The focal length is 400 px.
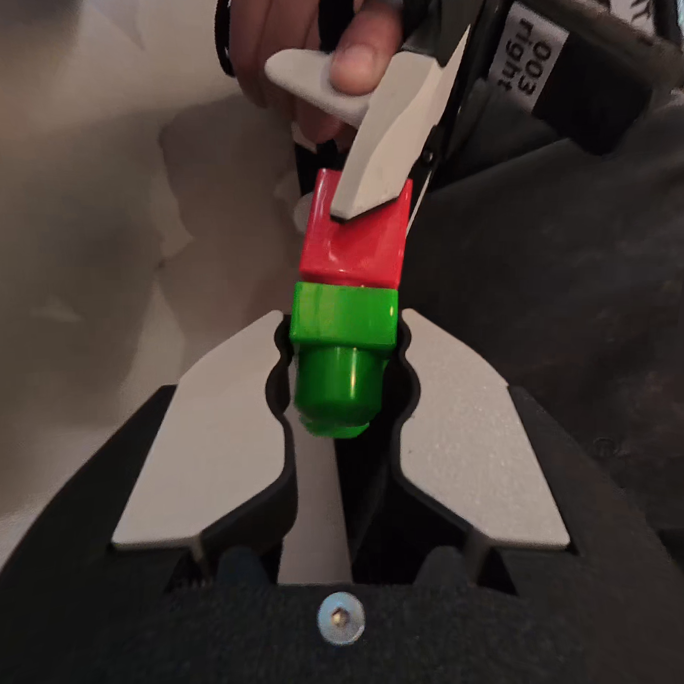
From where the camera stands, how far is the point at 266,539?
0.237 ft

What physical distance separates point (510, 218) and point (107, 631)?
0.428 meters

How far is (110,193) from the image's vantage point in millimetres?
200

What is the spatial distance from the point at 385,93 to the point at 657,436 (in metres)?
0.346

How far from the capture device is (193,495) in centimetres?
6.8

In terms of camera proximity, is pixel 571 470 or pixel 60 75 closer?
pixel 571 470

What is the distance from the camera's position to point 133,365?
7.50 inches

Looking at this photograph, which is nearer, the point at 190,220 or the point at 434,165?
the point at 434,165

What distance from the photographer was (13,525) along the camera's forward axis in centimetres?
13.8

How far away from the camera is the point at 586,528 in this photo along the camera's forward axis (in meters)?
0.062

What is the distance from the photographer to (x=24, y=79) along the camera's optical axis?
175mm

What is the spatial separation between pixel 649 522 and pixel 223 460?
367mm

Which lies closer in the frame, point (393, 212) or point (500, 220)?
point (393, 212)

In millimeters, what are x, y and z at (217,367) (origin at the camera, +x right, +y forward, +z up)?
(-31, 99, -6)

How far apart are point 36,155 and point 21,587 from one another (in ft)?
0.607

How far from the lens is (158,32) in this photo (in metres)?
0.255

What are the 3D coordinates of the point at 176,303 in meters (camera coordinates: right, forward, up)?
(-0.092, 0.221, 0.022)

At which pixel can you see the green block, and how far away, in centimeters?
(342, 357), 11.1 centimeters
